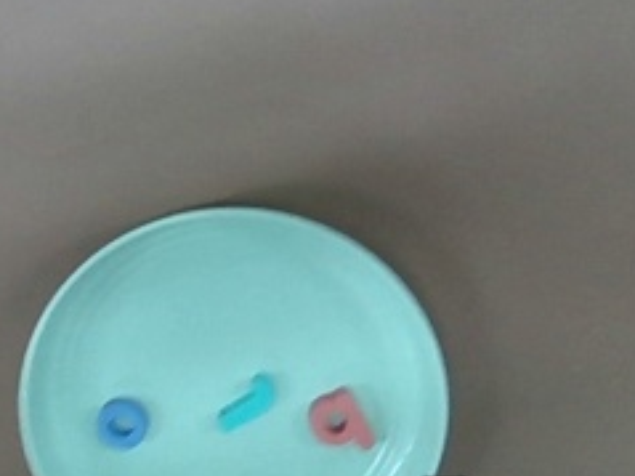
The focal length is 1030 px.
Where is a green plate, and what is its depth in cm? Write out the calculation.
Pixel: (232, 389)
Edge pixels: (19, 405), (447, 405)
Apparent size = 447 − 19 = 428 px
Real size ≈ 19.8 cm
Depth = focal length × real size ÷ apparent size = 1030 × 19.8 ÷ 428 = 47.6 cm
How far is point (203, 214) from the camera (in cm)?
45.7
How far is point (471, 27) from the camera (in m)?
0.464
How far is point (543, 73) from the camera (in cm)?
46.6
